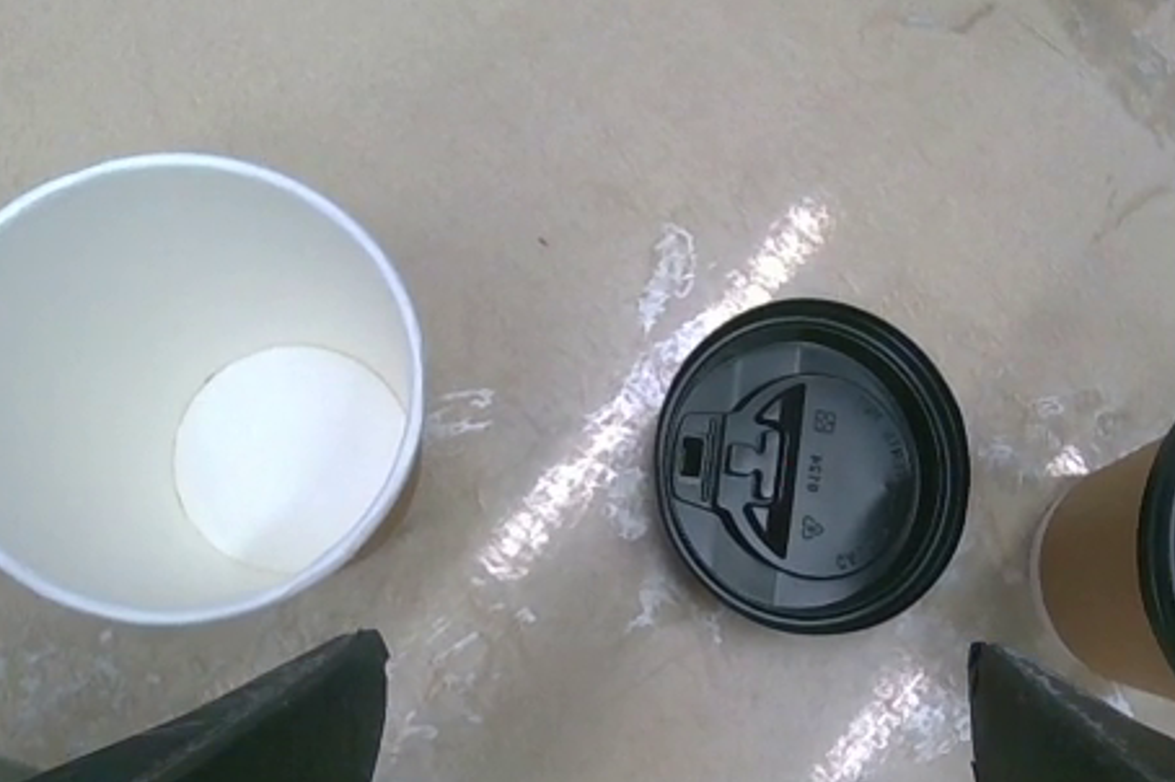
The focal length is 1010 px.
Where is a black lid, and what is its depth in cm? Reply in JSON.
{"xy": [811, 454], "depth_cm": 28.7}
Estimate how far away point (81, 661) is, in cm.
25.7
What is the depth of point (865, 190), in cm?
30.8
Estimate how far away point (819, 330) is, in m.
0.29
